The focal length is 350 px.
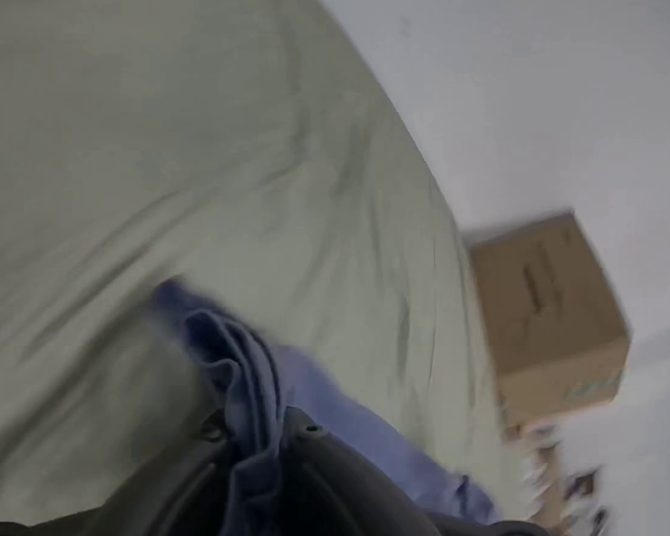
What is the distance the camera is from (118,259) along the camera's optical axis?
13.5cm

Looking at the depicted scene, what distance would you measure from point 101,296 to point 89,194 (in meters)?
0.050

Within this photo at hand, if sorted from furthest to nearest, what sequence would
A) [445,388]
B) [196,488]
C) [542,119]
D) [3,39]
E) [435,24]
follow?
[542,119], [435,24], [445,388], [3,39], [196,488]

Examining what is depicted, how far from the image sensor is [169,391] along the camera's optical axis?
0.138 meters

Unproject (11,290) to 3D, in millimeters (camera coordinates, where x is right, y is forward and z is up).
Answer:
(-117, 88, -8)

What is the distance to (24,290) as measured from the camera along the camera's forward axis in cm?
9.3

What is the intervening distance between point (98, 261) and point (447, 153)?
3.893 ft

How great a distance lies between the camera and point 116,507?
0.052 meters

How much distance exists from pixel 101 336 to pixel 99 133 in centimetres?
10.5

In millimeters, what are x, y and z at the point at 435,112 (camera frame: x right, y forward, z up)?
(340, 1032, 489)

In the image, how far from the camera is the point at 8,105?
95 mm

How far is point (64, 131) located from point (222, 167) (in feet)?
0.362

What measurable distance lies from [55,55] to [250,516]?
228mm

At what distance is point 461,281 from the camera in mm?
1010

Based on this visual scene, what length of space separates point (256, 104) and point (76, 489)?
1.015ft

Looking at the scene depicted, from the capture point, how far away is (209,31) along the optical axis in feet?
0.841

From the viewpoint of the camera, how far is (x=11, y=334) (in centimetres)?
8.4

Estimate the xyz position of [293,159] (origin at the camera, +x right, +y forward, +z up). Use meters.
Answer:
(-0.037, 0.313, 0.102)

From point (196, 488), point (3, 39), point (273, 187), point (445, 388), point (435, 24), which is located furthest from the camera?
point (435, 24)

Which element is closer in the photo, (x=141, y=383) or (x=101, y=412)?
(x=101, y=412)

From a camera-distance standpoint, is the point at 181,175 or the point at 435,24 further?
the point at 435,24

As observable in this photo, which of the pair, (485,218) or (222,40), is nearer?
(222,40)

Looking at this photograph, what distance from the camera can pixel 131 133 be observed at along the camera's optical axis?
15.8cm
